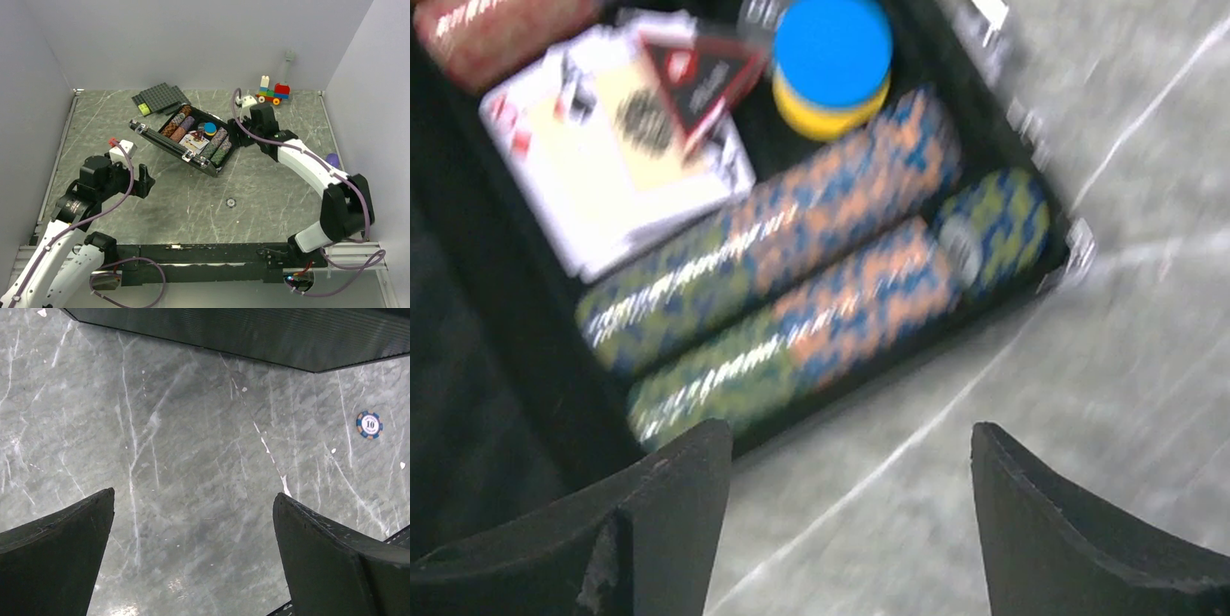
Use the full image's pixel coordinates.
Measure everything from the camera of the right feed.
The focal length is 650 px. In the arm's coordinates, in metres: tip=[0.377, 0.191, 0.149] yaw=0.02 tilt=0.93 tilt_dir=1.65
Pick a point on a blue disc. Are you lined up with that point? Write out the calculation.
Blue disc: pixel (831, 47)
Spot straight below the gripper: (887, 413)
Offset right in the image ~ -0.022 m
Offset up in the image ~ 0.154 m
Image right, in the arm's axes = (cos(yaw), sin(yaw)) = (cos(0.02), sin(0.02)) = (1.000, 0.020)
Image up, in the arm's axes = (-sin(yaw), cos(yaw)) = (-0.020, 1.000)
Move = offset right * image right + offset up * image up = -0.022 * (1.000, 0.020) + 0.154 * (-0.020, 1.000) = (-0.025, 0.154) m
New position = tip + move = (0.377, 0.191) + (-0.025, 0.154) = (0.352, 0.345) m
Length of the move = sqrt((-0.025)**2 + 0.154**2) = 0.156 m
Lined up (within 0.02 m)? 0.156 >= 0.02, so no
